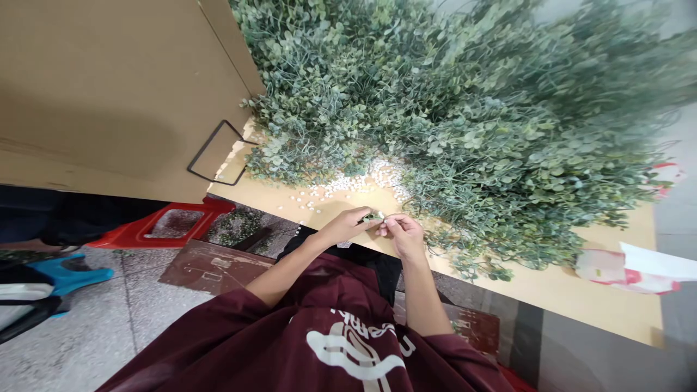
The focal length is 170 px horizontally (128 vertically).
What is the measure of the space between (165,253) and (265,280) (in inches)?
47.81

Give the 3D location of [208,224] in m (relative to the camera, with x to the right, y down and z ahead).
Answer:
(-0.762, 0.218, 0.992)

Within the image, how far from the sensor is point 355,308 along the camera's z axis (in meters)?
0.362

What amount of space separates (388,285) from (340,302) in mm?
156

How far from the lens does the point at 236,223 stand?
1081mm

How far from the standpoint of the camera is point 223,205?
3.370 feet

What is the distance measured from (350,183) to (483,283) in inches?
16.98

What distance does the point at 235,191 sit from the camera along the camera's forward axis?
0.386 m

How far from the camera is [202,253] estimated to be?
555 mm

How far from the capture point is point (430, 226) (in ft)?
1.365

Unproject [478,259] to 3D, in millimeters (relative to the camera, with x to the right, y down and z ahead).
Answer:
(326, 196, 406)

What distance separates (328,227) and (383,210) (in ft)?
0.490

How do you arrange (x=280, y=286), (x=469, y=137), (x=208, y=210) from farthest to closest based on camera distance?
(x=208, y=210), (x=280, y=286), (x=469, y=137)

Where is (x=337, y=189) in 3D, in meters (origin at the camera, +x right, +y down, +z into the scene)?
(-0.009, -0.021, 0.406)

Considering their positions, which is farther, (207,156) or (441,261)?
(441,261)

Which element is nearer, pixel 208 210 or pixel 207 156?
pixel 207 156

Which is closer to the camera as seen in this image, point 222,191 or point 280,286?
point 280,286

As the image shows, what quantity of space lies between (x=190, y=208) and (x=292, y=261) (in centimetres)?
87.9

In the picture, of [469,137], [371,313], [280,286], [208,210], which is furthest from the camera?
[208,210]

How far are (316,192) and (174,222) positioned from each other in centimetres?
124.6

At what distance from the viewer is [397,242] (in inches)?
13.30

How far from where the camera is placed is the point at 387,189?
16.61 inches

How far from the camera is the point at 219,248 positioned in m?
0.565
